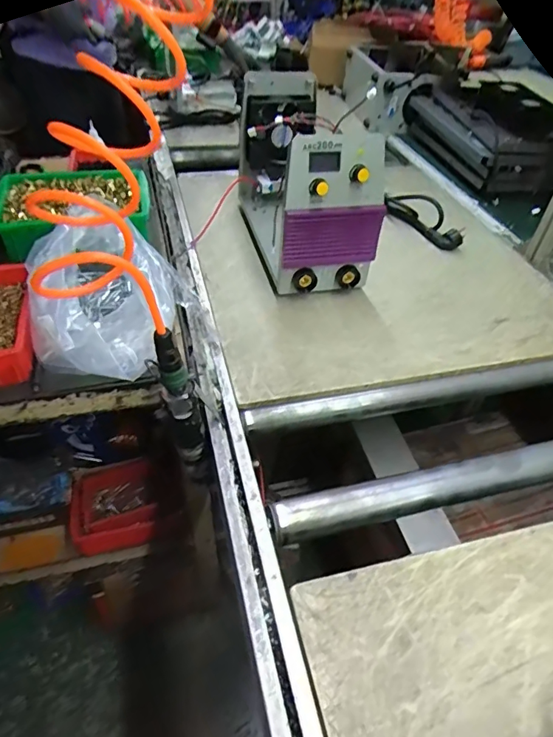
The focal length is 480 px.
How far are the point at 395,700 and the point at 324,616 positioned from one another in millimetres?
84

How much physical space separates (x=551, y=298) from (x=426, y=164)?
575 millimetres

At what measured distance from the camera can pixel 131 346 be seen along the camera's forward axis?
0.637m

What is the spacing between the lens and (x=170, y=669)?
3.472 feet

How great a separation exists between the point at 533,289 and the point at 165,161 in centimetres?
85.7

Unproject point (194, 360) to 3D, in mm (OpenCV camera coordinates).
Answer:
(-114, -11, 666)

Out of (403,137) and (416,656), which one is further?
(403,137)

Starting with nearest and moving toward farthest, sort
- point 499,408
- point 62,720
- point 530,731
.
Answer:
point 530,731 → point 62,720 → point 499,408

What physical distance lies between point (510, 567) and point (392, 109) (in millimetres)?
1259

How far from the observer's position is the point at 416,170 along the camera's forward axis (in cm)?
124.9

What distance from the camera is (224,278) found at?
2.644ft

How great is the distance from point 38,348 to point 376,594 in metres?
0.489

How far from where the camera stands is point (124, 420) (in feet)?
2.950

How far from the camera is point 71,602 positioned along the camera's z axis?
109.8 cm

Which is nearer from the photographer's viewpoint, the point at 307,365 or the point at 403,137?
the point at 307,365

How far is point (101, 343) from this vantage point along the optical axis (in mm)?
601

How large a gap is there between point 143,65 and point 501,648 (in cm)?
194.9

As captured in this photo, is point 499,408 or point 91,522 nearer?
point 91,522

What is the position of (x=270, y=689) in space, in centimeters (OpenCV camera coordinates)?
(-0.5, 26.6, 39.6)

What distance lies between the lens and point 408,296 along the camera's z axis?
81.0 cm

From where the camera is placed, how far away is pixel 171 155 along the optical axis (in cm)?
116.4

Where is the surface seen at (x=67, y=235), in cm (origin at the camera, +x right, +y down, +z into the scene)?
(-28.5, -18.2, 65.6)

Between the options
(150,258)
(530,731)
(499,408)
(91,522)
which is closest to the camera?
(530,731)
